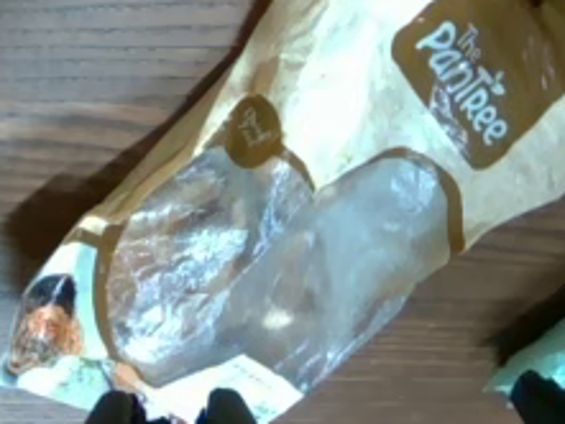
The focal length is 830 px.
The estimated depth of the surface at (379, 16) from the camera is 257 mm.
From the lens, the surface at (26, 187) is about 269 mm away.
In camera coordinates, the surface at (72, 154) has a depth of 269 mm.
